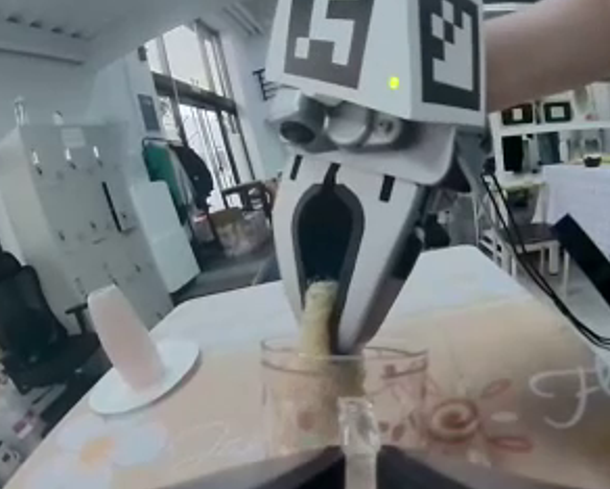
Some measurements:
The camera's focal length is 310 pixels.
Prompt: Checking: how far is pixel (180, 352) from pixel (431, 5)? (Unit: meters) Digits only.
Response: 0.44

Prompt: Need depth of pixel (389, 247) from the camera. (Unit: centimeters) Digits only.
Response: 15

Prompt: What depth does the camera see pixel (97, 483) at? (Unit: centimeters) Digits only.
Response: 21

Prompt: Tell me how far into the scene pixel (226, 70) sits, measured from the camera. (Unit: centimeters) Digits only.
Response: 503

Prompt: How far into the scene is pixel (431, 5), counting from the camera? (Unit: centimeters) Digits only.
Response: 10

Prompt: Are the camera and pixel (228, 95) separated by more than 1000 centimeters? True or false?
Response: false

